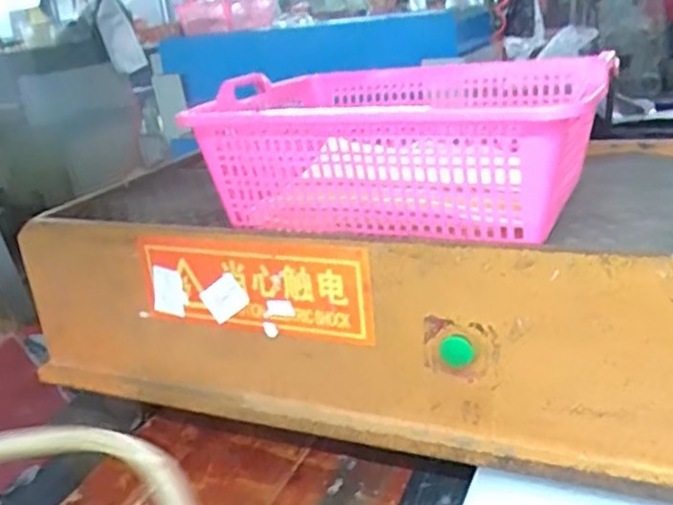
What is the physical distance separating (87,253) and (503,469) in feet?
2.204

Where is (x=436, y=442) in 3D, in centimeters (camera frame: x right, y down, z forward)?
(12.5, 23.8, 83.4)

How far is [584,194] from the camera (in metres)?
0.866

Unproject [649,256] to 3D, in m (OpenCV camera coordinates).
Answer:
(0.310, 0.004, 0.658)

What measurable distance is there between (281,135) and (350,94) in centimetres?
31.1

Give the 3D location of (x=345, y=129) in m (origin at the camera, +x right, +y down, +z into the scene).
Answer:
(0.010, -0.135, 0.729)

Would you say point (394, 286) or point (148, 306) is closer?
point (394, 286)

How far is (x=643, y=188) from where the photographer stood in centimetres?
86.4

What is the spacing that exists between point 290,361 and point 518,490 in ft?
1.053

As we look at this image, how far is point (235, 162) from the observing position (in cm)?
82.3

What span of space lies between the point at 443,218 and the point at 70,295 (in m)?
0.682

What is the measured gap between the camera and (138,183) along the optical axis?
3.880 ft

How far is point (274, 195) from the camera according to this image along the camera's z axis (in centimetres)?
83.8

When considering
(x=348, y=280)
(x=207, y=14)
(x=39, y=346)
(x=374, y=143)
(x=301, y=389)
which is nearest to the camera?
(x=374, y=143)

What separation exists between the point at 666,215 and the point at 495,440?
334 millimetres

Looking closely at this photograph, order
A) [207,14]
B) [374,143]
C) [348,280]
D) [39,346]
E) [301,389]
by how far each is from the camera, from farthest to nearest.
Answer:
1. [207,14]
2. [39,346]
3. [301,389]
4. [348,280]
5. [374,143]

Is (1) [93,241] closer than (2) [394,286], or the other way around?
(2) [394,286]

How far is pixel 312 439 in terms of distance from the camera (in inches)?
37.77

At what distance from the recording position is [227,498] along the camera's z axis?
0.884m

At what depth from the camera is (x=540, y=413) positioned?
76.7 cm

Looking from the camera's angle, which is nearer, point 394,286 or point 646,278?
point 646,278

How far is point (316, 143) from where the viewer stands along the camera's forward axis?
2.510 ft

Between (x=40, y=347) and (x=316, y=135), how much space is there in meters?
1.796
